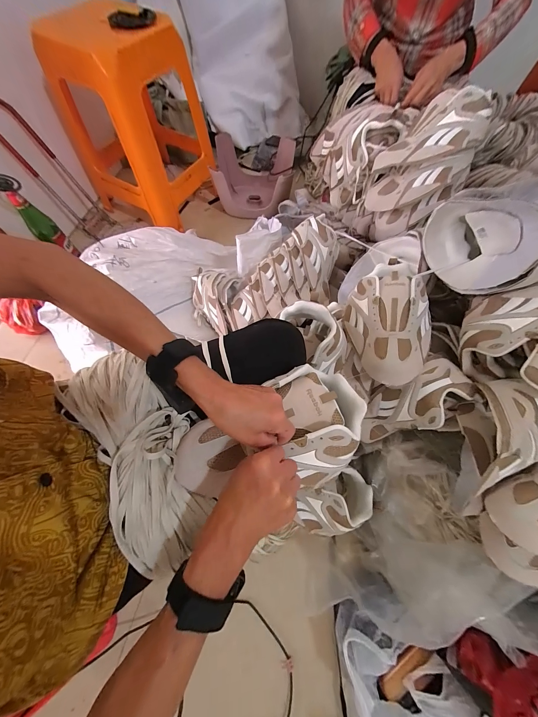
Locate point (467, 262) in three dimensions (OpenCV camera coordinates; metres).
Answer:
(0.422, -0.203, 0.536)

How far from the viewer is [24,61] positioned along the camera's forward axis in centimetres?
56.7

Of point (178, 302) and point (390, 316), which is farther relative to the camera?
point (178, 302)

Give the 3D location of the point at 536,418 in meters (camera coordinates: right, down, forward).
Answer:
(0.385, 0.086, 0.364)

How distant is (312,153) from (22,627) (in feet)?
3.20

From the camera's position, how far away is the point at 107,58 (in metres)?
0.58

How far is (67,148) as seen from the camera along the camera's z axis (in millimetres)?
751

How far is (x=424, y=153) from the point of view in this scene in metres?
0.54

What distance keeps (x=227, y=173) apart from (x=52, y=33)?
0.58 metres

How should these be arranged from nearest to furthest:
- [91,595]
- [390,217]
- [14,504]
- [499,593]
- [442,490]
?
[14,504] < [91,595] < [499,593] < [442,490] < [390,217]

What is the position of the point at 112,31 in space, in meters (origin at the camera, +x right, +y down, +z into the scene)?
(-0.357, -0.745, 0.576)

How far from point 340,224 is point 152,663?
0.98m

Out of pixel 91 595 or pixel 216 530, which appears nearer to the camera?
pixel 216 530

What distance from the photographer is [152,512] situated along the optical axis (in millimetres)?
286

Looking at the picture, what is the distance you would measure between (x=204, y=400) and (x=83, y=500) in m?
0.19

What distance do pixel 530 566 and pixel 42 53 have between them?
1.39 meters

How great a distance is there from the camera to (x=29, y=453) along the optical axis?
0.741 feet

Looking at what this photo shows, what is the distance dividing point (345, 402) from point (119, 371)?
1.050ft

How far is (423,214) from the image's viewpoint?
2.120 ft

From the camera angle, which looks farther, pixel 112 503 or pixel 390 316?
pixel 390 316

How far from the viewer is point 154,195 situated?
888mm

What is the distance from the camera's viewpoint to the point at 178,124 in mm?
961

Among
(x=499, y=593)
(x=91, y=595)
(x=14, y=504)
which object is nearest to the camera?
(x=14, y=504)
